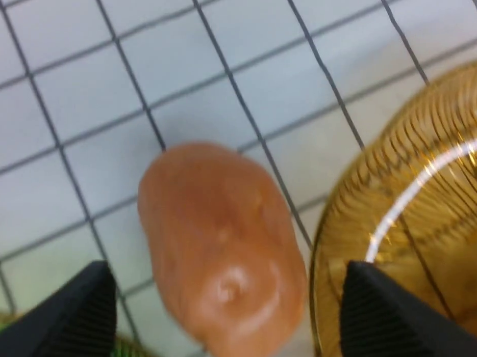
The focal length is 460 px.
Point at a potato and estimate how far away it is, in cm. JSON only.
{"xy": [219, 245], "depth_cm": 17.2}
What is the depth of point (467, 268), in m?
0.232
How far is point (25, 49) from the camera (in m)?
0.240
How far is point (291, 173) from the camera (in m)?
0.237
